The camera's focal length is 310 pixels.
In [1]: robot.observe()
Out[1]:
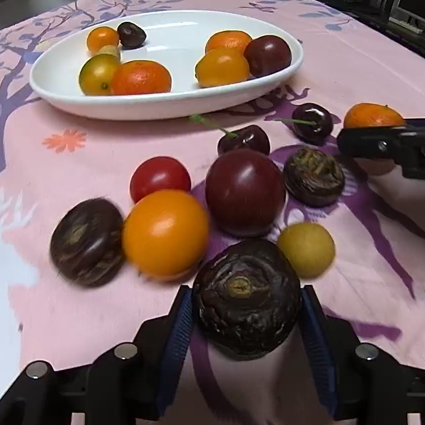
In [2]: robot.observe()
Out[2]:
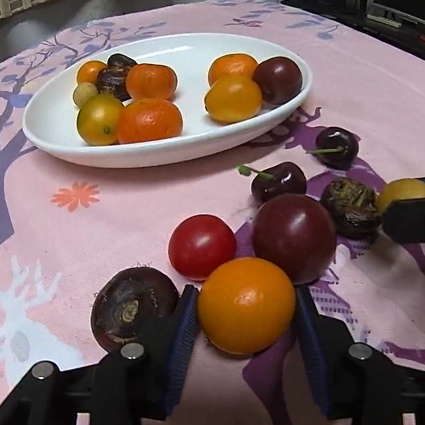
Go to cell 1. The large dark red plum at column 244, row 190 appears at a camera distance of 5.2 inches.
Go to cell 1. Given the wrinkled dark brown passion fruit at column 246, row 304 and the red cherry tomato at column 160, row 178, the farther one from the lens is the red cherry tomato.
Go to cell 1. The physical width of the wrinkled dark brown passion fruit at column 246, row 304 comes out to 1.7 inches.
